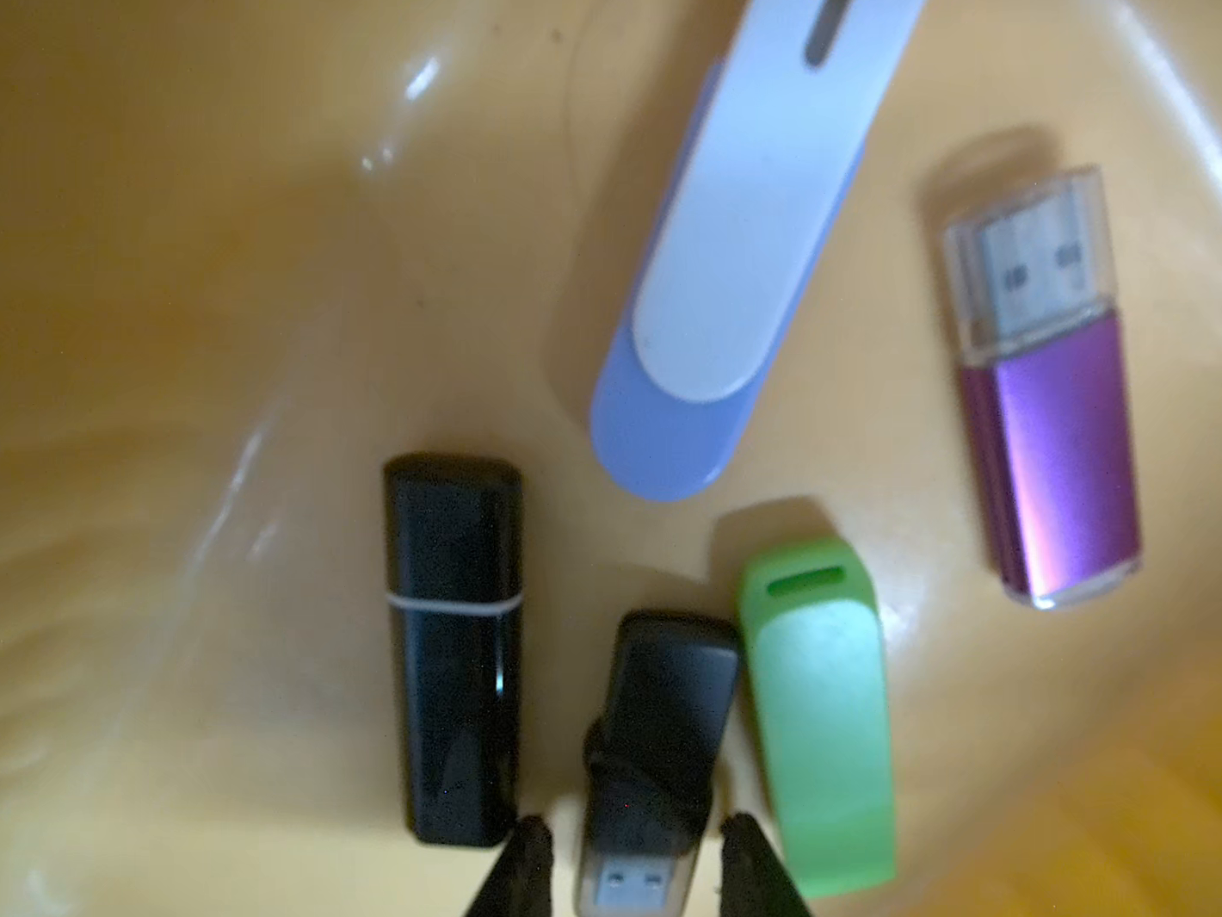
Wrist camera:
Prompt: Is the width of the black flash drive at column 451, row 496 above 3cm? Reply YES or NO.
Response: NO

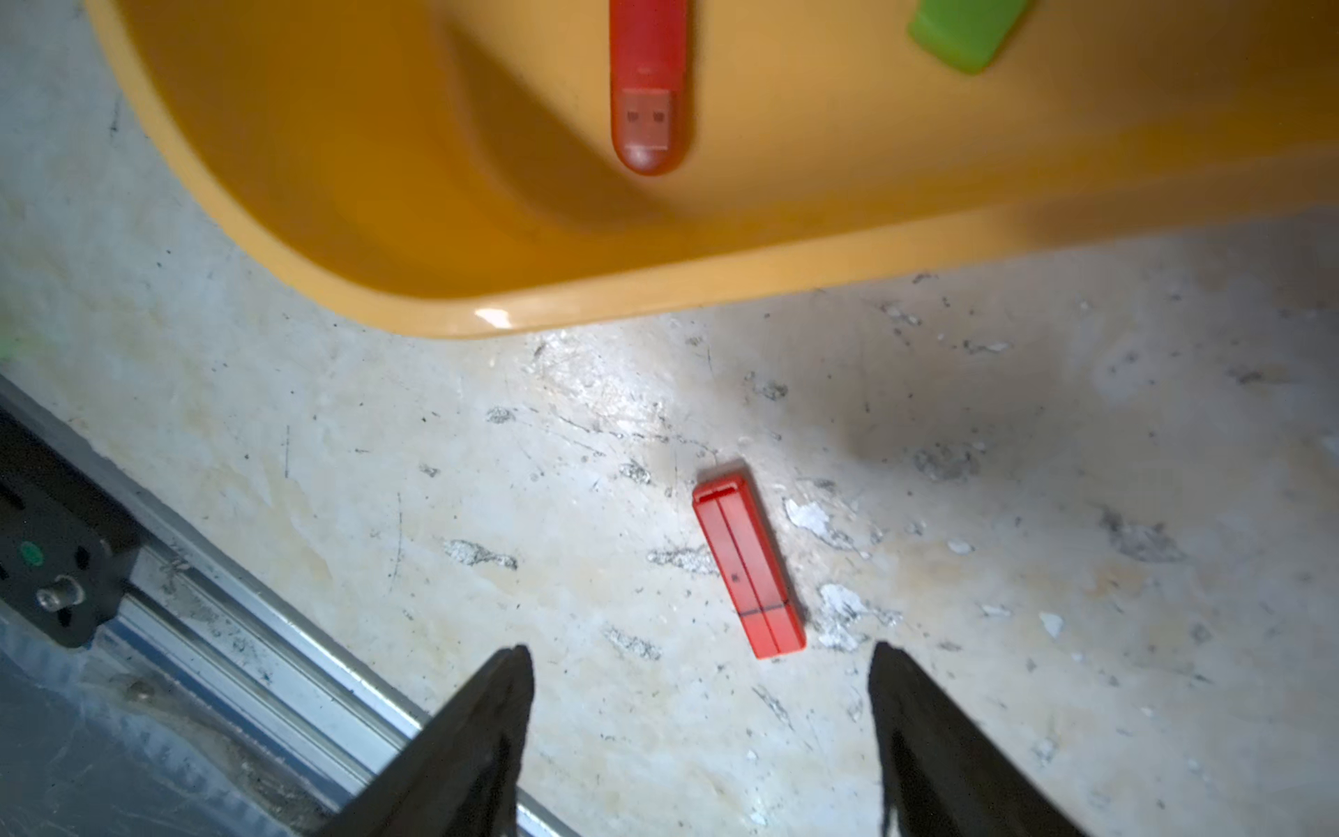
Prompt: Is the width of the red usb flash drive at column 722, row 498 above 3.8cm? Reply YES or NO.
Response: NO

